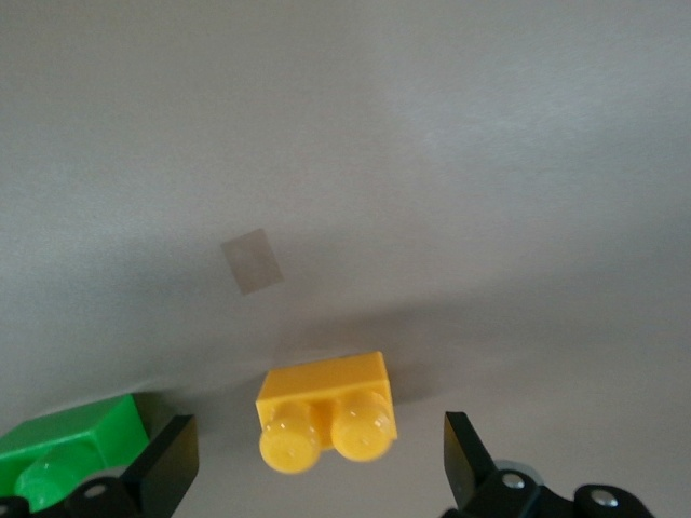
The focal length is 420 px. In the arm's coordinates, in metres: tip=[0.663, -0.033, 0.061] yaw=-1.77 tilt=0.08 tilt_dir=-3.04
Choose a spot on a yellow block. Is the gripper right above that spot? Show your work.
Yellow block: pixel (327, 410)
Where the gripper would land: (326, 376)
Error right in the picture ~ 0.001 m
Error up in the picture ~ -0.013 m
Picture right, in the arm's axes = (cos(yaw), sin(yaw)) = (cos(-1.77), sin(-1.77)) = (-0.198, -0.980)
Picture up, in the arm's axes = (-sin(yaw), cos(yaw)) = (0.980, -0.198)
Move = error right * picture right + error up * picture up = 0.001 * (-0.198, -0.980) + (-0.013) * (0.980, -0.198) = (-0.013, 0.002) m
Goal = tip + move = (0.663, -0.033) + (-0.013, 0.002) = (0.650, -0.031) m
Length of the move = sqrt((-0.013)**2 + 0.002**2) = 0.013 m
Lined up (within 0.02 m)? 0.013 < 0.02, so yes
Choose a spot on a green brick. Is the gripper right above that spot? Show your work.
Green brick: pixel (68, 447)
Where the gripper would land: (326, 376)
Error right in the picture ~ -0.120 m
Error up in the picture ~ -0.026 m
Picture right, in the arm's axes = (cos(yaw), sin(yaw)) = (cos(-1.77), sin(-1.77)) = (-0.198, -0.980)
Picture up, in the arm's axes = (-sin(yaw), cos(yaw)) = (0.980, -0.198)
Move = error right * picture right + error up * picture up = -0.120 * (-0.198, -0.980) + (-0.026) * (0.980, -0.198) = (-0.002, 0.123) m
Goal = tip + move = (0.663, -0.033) + (-0.002, 0.123) = (0.661, 0.090) m
Length of the move = sqrt((-0.002)**2 + 0.123**2) = 0.123 m
Lined up (within 0.02 m)? 0.123 >= 0.02, so no
